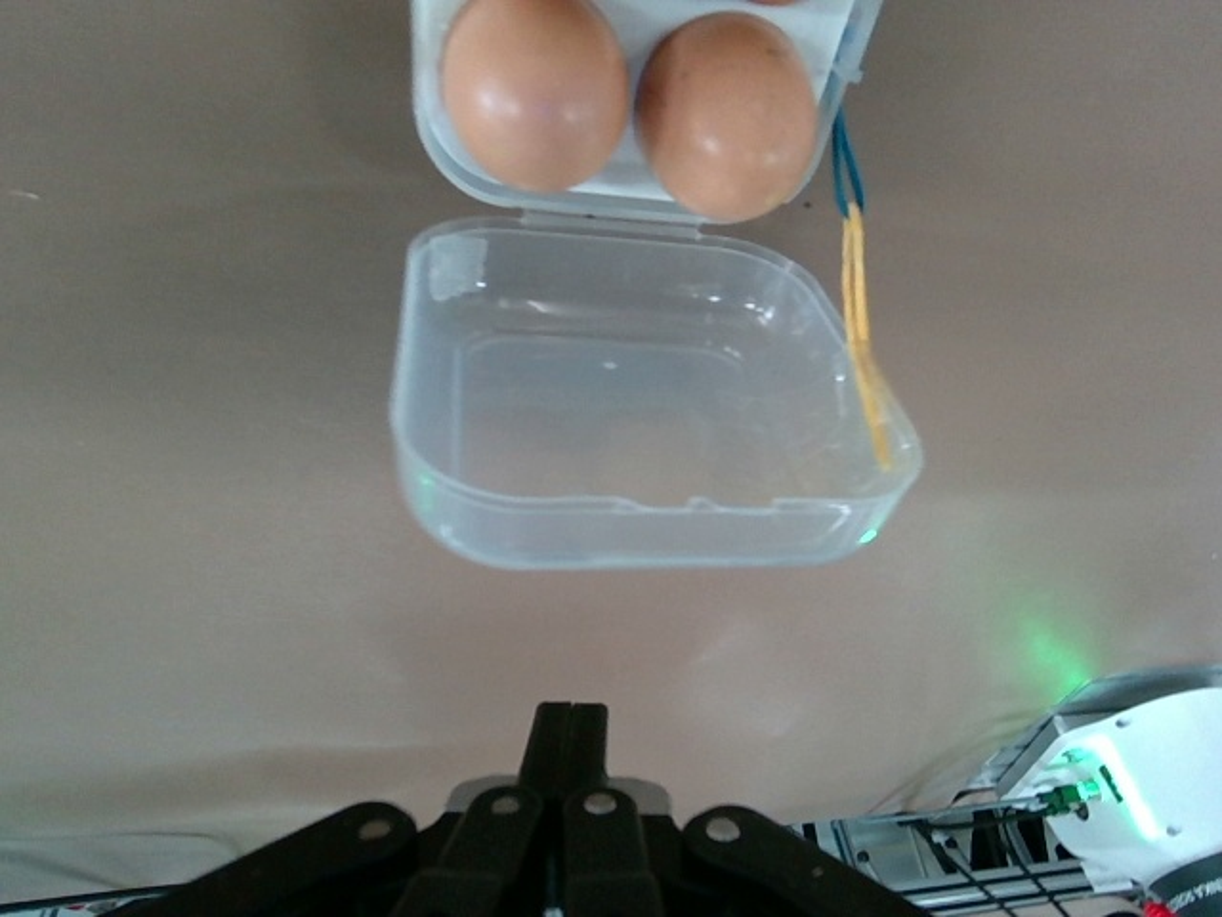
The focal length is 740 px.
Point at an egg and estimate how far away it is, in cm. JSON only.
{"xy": [537, 94], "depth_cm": 15.1}
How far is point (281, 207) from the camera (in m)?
0.214
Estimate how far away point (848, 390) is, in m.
0.194
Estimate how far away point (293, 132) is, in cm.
20.0
